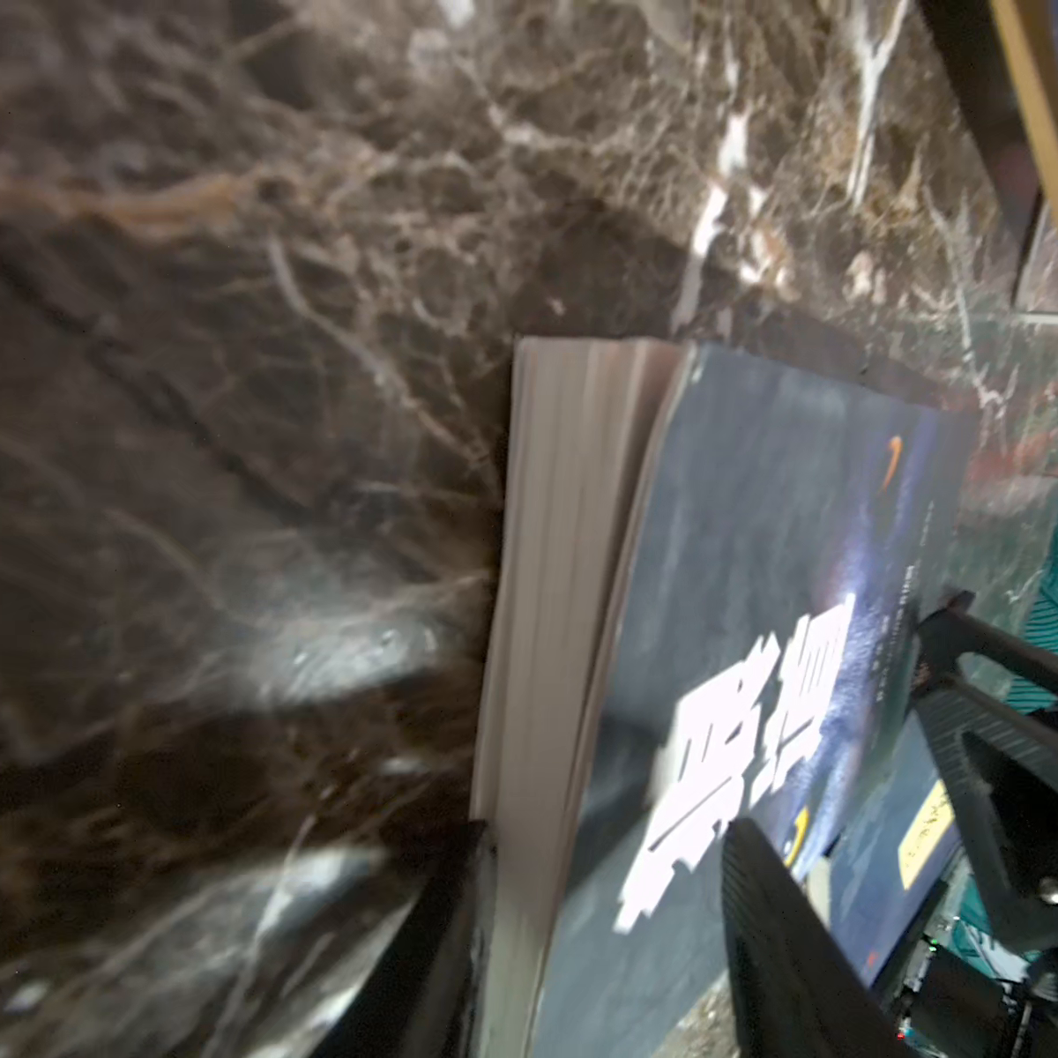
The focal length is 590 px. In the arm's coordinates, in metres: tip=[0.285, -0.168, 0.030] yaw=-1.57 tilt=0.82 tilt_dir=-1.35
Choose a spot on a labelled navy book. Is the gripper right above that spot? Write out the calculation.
Labelled navy book: pixel (731, 497)
Going straight down, the gripper lands at: (600, 854)
Gap right in the image ≈ 0.025 m
Gap up in the image ≈ 0.050 m
Image right, in the arm's axes = (cos(yaw), sin(yaw)) = (cos(-1.57), sin(-1.57)) = (0.001, -1.000)
Image up, in the arm's axes = (-sin(yaw), cos(yaw)) = (1.000, 0.001)
Move = gap right * image right + gap up * image up = 0.025 * (0.001, -1.000) + 0.050 * (1.000, 0.001) = (0.050, -0.025) m
New position = tip + move = (0.285, -0.168) + (0.050, -0.025) = (0.335, -0.193) m
Length of the move = sqrt(0.050^2 + (-0.025)^2) = 0.056 m
Lined up (within 0.02 m)? 0.056 >= 0.02, so no
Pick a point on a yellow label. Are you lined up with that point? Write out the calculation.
Yellow label: pixel (931, 821)
Going straight down, the gripper lands at: (600, 854)
Gap right in the image ≈ 0.273 m
Gap up in the image ≈ -0.184 m, ignoring height (the point only appears above the landing spot because of the viewpoint)
Image right, in the arm's axes = (cos(yaw), sin(yaw)) = (cos(-1.57), sin(-1.57)) = (0.001, -1.000)
Image up, in the arm's axes = (-sin(yaw), cos(yaw)) = (1.000, 0.001)
Move = gap right * image right + gap up * image up = 0.273 * (0.001, -1.000) + (-0.184) * (1.000, 0.001) = (-0.184, -0.273) m
New position = tip + move = (0.285, -0.168) + (-0.184, -0.273) = (0.101, -0.441) m
Length of the move = sqrt((-0.184)^2 + (-0.273)^2) = 0.329 m
Lined up (within 0.02 m)? 0.329 >= 0.02, so no
